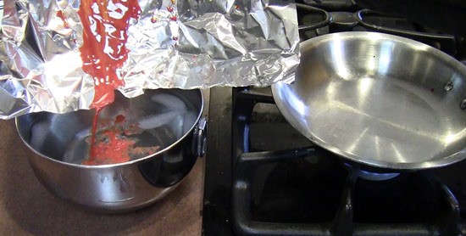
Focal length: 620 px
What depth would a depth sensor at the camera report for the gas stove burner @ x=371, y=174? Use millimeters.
The distance between the lens and the gas stove burner @ x=371, y=174 is 735 mm.
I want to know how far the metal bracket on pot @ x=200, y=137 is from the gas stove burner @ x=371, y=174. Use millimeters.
The direct distance between the metal bracket on pot @ x=200, y=137 and the gas stove burner @ x=371, y=174 works out to 214 mm.
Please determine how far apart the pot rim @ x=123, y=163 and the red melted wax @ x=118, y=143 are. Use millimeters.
From the pot rim @ x=123, y=163 to the red melted wax @ x=118, y=143 it is 157 mm.
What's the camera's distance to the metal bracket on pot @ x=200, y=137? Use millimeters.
The range from the camera to the metal bracket on pot @ x=200, y=137 is 678 mm.
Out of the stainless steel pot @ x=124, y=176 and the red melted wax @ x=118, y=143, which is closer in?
Of the stainless steel pot @ x=124, y=176 and the red melted wax @ x=118, y=143, nearest the camera position is the stainless steel pot.
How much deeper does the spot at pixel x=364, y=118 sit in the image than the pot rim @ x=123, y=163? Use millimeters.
The depth of the spot at pixel x=364, y=118 exceeds that of the pot rim @ x=123, y=163 by 185 mm.
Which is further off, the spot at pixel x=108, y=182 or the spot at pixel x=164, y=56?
Checking the spot at pixel x=108, y=182 against the spot at pixel x=164, y=56, the farther from the camera turns out to be the spot at pixel x=164, y=56.
